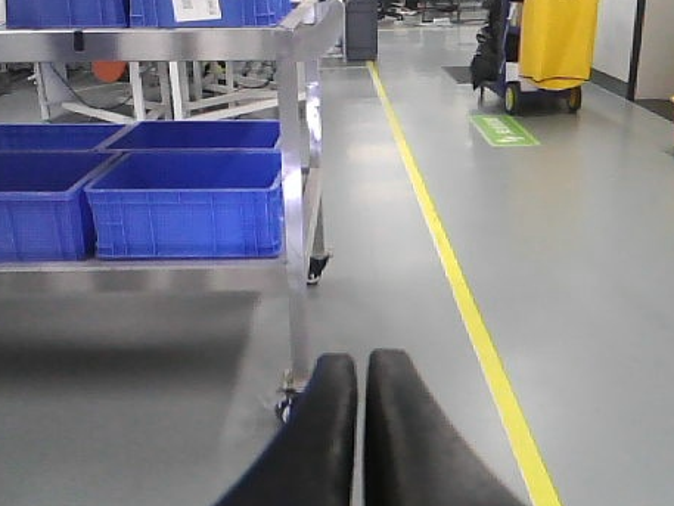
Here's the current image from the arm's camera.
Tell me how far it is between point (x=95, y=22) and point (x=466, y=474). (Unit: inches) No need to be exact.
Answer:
Somewhere around 63in.
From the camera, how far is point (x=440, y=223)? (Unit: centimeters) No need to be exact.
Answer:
280cm, roughly.
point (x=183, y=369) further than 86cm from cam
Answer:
Yes
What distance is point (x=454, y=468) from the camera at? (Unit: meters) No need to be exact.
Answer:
Around 0.08m.
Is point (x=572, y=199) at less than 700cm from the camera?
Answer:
Yes
